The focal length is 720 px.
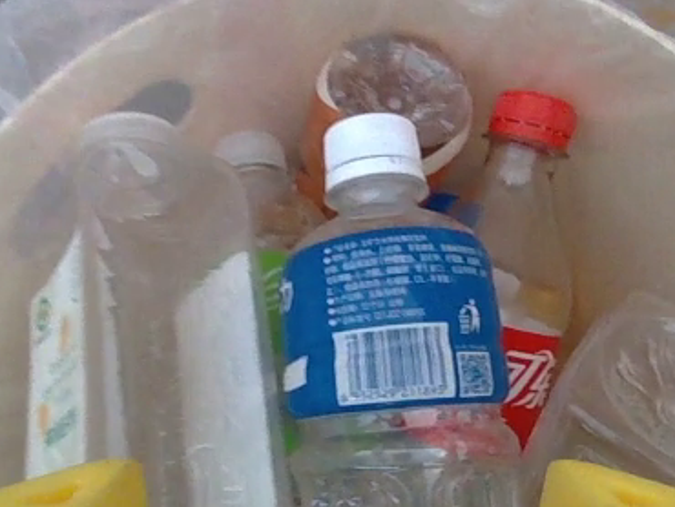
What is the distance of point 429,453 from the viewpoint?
7.01 inches

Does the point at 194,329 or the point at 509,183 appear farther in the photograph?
the point at 509,183

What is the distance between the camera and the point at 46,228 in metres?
0.253

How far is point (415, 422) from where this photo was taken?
179 mm

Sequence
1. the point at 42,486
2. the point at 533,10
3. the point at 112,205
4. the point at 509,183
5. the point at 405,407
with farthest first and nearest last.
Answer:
1. the point at 509,183
2. the point at 533,10
3. the point at 112,205
4. the point at 405,407
5. the point at 42,486

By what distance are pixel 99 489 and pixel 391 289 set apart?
0.114m

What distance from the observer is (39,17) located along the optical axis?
8.78 inches

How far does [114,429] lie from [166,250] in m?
0.055

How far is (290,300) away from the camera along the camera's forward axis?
7.87 inches

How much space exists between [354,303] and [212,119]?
0.422ft

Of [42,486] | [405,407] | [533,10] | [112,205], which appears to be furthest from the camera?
[533,10]

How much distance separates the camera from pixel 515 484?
18.6cm

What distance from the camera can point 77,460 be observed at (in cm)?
18.8

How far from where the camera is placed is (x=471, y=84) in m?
0.267

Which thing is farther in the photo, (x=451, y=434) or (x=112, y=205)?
(x=112, y=205)

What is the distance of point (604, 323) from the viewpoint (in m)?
0.192

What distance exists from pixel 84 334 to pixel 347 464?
0.080 m

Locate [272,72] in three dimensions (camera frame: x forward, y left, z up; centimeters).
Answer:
(27.3, 2.5, 7.0)

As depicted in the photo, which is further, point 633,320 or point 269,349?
point 269,349

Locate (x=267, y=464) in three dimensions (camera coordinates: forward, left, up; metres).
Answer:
(0.198, 0.019, -0.058)

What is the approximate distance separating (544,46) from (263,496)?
0.170m

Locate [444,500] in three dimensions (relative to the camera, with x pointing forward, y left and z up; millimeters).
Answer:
(177, -26, -60)

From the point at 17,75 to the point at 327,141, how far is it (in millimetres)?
102
